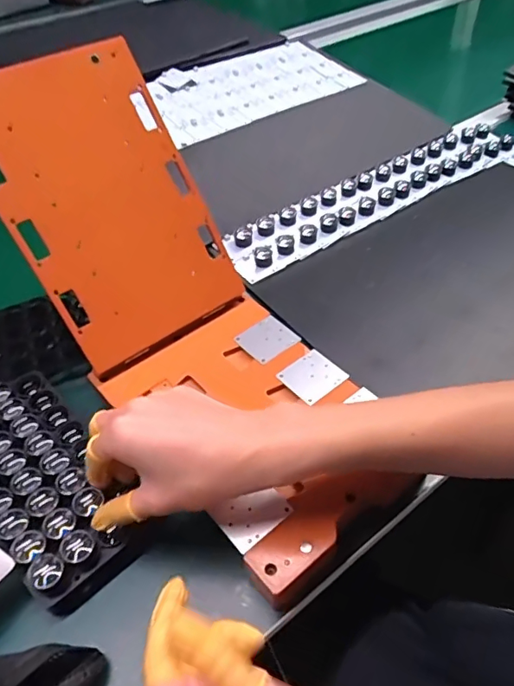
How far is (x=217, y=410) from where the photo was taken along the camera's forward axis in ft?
1.120

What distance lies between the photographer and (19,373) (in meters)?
0.475

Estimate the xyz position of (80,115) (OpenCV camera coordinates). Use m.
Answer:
(-0.141, -0.181, 0.439)

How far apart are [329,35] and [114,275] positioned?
0.973 metres

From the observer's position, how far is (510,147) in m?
0.719

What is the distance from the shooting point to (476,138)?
734 millimetres

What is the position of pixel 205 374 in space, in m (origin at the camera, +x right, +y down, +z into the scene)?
(-0.044, 0.030, 0.449)

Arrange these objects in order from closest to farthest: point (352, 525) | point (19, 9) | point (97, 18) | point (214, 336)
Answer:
point (352, 525) < point (214, 336) < point (97, 18) < point (19, 9)

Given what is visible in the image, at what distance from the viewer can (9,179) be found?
0.407 m

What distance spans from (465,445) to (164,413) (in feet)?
0.649

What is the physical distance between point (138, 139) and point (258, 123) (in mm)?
376

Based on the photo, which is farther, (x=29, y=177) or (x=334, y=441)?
(x=29, y=177)

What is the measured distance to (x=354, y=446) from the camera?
312 mm

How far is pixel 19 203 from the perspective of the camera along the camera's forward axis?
0.410m

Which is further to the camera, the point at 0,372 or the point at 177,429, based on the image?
the point at 0,372

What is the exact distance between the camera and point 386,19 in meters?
1.144

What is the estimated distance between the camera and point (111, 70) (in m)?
0.446

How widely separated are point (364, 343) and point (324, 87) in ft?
1.740

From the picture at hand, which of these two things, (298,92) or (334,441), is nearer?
(334,441)

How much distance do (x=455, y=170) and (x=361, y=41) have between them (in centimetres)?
63.8

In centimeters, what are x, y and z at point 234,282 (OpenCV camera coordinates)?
(-2.1, -5.6, 50.7)

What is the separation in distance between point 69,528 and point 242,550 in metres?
0.127

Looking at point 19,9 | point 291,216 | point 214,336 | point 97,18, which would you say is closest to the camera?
point 214,336
